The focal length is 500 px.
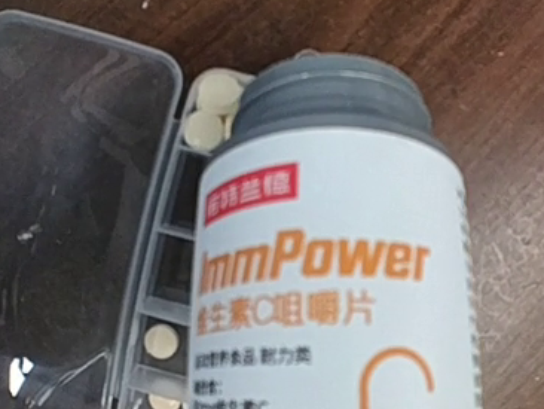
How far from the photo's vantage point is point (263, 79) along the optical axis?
93mm

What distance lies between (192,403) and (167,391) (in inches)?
3.78

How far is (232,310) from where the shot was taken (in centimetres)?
7.1

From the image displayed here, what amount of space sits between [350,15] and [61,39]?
3.98 inches

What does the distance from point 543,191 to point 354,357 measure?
14.0 centimetres

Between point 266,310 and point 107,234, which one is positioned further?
point 107,234

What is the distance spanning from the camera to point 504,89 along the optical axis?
16.5 cm

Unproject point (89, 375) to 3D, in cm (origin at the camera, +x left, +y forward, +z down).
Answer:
(6.6, 16.4, 5.9)

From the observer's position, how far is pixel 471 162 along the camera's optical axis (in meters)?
0.166

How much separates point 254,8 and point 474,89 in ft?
0.269

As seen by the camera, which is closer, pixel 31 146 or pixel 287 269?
pixel 287 269

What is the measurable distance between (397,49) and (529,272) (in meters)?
0.095

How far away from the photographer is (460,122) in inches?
6.51

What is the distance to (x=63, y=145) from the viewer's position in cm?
16.3

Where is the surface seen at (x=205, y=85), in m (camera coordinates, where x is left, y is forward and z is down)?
(0.020, 0.144, -0.035)

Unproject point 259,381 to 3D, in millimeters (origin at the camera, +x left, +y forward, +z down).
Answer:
(2, 64, 23)

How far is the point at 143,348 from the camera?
0.161 metres

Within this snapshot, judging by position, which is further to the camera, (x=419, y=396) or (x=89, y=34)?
(x=89, y=34)

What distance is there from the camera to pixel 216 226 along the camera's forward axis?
0.079 meters

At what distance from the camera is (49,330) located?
0.536 ft

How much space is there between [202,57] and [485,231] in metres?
0.115
